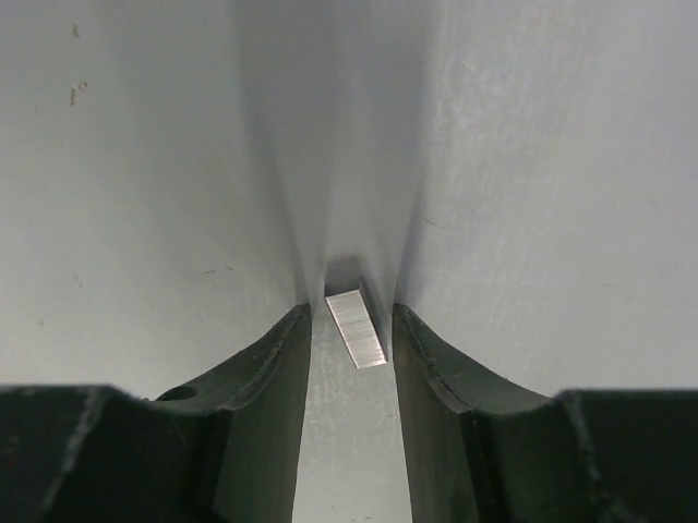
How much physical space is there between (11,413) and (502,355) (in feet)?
0.504

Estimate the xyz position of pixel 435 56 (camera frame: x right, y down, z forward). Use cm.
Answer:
(1.9, -4.9, 9.8)

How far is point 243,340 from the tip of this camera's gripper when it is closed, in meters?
0.041

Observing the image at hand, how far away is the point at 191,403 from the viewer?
6.5 cm

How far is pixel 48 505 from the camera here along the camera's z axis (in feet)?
0.094

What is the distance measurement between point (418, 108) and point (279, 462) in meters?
0.087

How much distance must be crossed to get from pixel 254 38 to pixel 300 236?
0.054m

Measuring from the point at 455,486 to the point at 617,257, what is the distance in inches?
4.09

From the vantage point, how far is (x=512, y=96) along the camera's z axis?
0.104 metres

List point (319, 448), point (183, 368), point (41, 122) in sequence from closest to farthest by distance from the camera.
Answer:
point (41, 122)
point (183, 368)
point (319, 448)

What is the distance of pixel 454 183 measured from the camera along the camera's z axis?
118 mm

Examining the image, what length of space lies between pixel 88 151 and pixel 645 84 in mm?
142

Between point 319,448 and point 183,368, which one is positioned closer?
point 183,368

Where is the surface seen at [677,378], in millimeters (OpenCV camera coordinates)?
(128, 45, 167)

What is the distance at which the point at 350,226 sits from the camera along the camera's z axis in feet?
0.416

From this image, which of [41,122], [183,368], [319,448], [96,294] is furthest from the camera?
[319,448]

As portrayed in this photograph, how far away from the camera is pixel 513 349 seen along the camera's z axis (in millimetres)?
158

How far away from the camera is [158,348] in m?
0.157

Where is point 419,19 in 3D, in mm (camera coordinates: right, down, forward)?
(14, -55, 94)

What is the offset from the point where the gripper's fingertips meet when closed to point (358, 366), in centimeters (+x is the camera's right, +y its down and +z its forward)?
(0.3, 2.1, 0.8)

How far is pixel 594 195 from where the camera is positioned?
120mm

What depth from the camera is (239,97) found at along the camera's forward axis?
10.4 centimetres

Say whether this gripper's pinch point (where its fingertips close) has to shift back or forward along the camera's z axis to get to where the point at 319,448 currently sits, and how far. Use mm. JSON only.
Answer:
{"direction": "forward", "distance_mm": 48}

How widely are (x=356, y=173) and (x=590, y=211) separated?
6.9 centimetres

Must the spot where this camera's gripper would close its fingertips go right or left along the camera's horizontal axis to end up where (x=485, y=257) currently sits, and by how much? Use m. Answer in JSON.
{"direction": "right", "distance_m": 0.043}

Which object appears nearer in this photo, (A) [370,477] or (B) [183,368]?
(B) [183,368]

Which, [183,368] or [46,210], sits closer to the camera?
[46,210]
